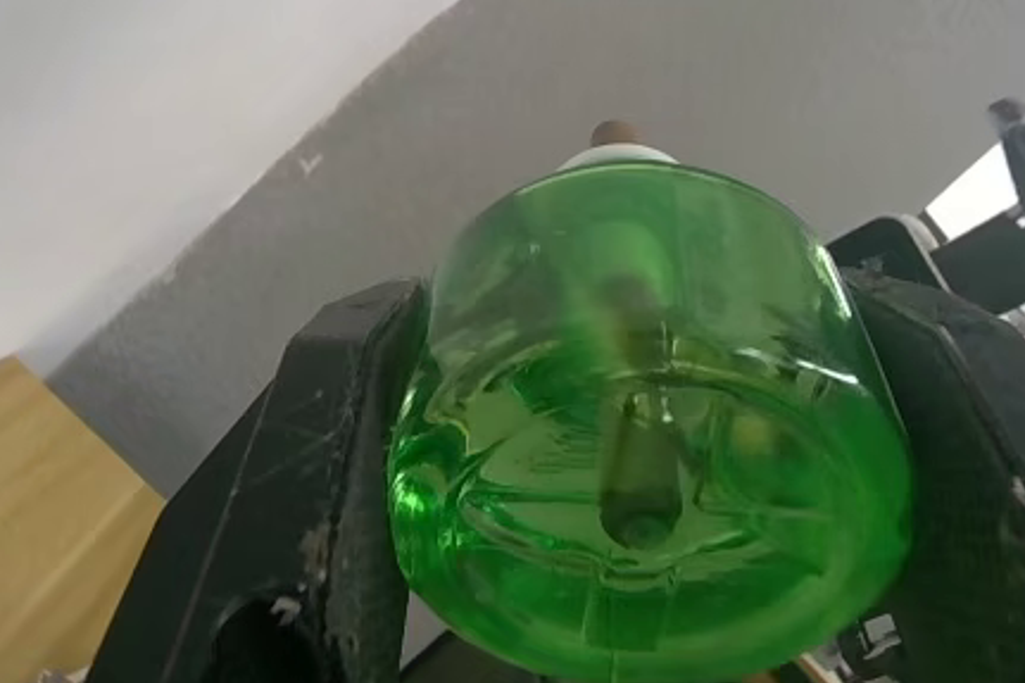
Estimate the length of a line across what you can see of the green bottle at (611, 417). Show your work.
Actual size ~ 4.0 cm
Opposite edges: (399, 424), (893, 408)
Size in the image = sqrt((893 - 399)**2 + (424 - 408)**2) = 494 px
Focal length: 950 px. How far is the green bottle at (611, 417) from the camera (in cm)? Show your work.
Distance from the camera = focal length * actual size / size in the image = 950 * 4.0 / 494 = 7.7 cm
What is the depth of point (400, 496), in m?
0.079
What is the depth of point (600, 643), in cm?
8.3
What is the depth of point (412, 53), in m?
0.630
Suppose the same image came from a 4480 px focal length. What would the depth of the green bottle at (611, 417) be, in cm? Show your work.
Distance from the camera = focal length * actual size / size in the image = 4480 * 4.0 / 494 = 36.3 cm
